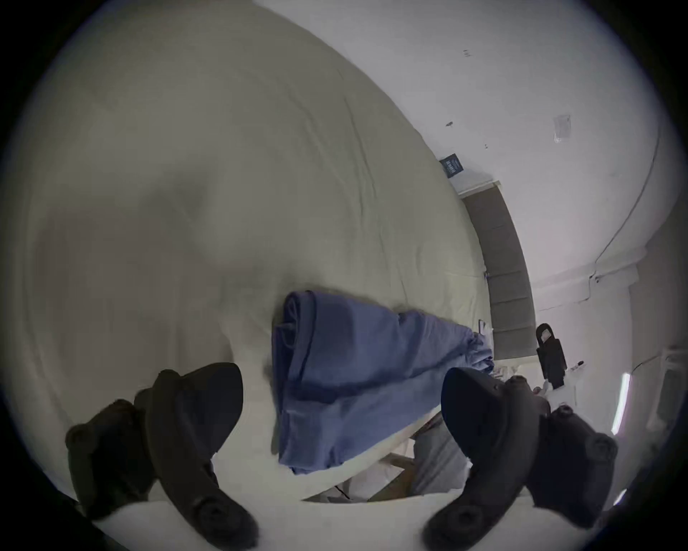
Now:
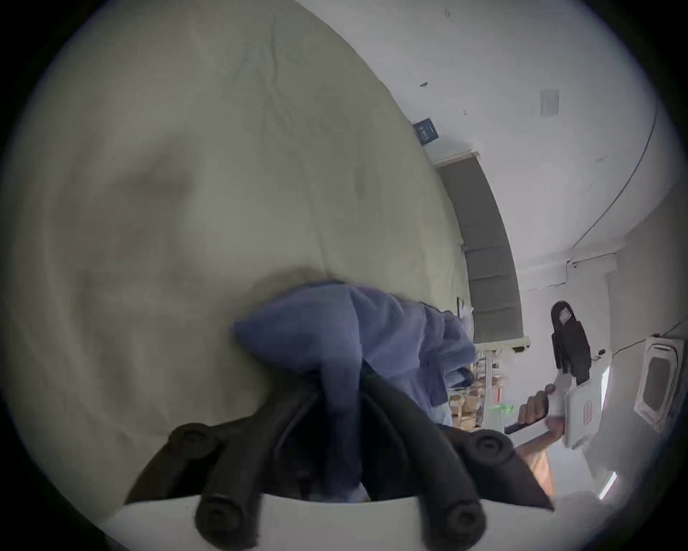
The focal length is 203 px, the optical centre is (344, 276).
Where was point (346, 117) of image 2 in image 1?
[406, 204]
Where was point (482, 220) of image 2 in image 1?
[502, 248]
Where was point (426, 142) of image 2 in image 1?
[452, 174]
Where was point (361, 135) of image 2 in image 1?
[415, 214]
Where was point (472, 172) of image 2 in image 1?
[493, 200]
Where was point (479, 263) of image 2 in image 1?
[499, 287]
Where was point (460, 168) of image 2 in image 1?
[483, 197]
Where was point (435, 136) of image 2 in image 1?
[460, 169]
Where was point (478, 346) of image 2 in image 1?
[496, 363]
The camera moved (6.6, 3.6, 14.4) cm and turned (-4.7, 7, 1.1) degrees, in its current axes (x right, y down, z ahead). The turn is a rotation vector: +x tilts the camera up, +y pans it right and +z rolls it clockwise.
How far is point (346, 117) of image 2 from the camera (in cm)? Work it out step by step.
Same point in image 1: (406, 204)
Lens distortion: too large to triangulate
Depth by eye ~ 20.1 cm
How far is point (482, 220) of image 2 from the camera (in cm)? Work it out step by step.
Same point in image 1: (502, 248)
Lens distortion: too large to triangulate
Depth by eye ~ 93.1 cm
